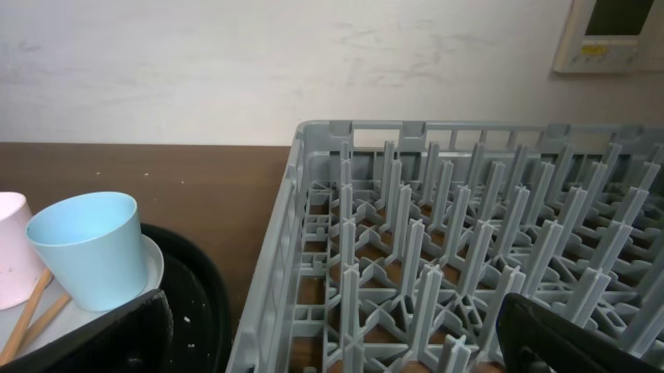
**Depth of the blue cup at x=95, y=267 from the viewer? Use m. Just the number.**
0.262

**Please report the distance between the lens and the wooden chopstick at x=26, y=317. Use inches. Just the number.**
9.9

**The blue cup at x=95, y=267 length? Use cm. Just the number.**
10.2

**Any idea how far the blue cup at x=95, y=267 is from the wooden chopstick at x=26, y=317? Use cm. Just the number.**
5.8

